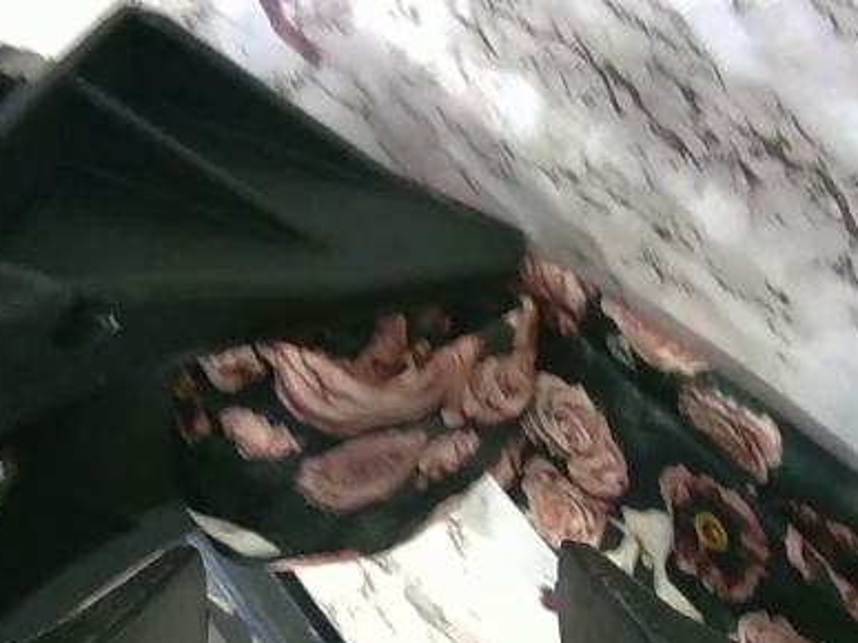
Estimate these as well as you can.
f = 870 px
From the fingertips, the distance to the fabric located at [329, 442] comes to 0.022 m.
